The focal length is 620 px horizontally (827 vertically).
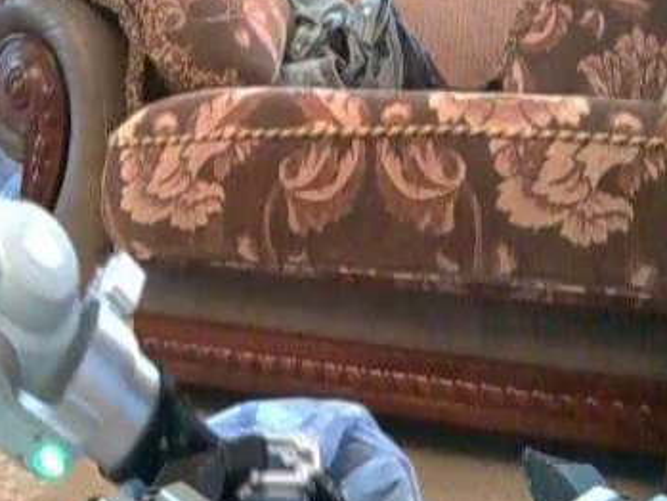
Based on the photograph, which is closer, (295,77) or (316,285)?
(316,285)

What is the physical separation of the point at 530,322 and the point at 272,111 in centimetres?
47.7

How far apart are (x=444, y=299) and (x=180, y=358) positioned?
476 millimetres

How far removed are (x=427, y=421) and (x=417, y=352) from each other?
18.3 centimetres

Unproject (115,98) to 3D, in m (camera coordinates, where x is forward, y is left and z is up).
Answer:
(1.135, 0.395, 0.206)

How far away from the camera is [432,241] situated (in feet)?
2.994

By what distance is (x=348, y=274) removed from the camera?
3.133 feet

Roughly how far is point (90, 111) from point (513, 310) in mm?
774

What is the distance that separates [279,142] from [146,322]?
0.371 meters

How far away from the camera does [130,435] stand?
38.2cm

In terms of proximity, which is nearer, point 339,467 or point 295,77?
point 339,467

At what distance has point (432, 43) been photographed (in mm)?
1745

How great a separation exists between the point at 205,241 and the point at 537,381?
0.556 metres

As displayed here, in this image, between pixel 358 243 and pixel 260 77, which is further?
pixel 260 77

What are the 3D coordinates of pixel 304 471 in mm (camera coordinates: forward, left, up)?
(423, 20, -113)

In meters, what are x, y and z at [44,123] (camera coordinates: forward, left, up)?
(1.126, 0.520, 0.171)

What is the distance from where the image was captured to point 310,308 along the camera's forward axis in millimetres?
1057

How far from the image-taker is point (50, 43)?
111.2 centimetres

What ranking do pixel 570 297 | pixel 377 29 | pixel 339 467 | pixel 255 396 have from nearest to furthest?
pixel 339 467 → pixel 570 297 → pixel 255 396 → pixel 377 29

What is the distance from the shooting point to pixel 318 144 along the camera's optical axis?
959mm

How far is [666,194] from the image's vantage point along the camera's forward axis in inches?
33.10

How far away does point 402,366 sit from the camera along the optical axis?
103.0 cm

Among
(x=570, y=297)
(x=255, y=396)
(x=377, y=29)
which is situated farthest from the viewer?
(x=377, y=29)
